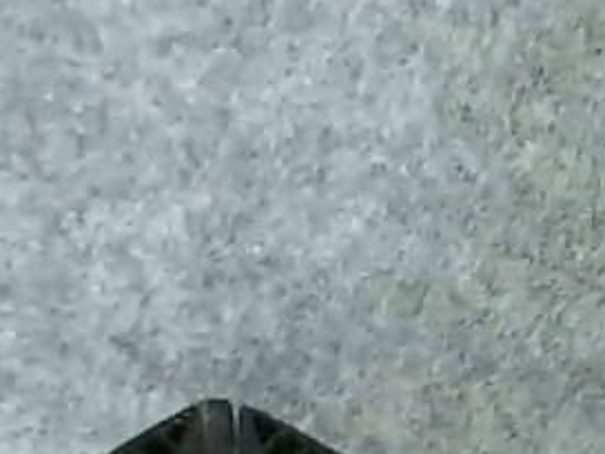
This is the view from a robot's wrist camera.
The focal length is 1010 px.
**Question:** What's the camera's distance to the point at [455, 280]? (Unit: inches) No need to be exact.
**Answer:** 6 in

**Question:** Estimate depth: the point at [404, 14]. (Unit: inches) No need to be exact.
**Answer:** 5 in

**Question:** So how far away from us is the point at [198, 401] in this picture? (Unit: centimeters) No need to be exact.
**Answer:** 13 cm

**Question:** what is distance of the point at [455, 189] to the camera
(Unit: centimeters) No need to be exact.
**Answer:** 14 cm

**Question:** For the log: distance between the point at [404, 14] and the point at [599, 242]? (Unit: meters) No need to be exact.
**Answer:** 0.04 m

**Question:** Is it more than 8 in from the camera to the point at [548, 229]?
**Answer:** nope

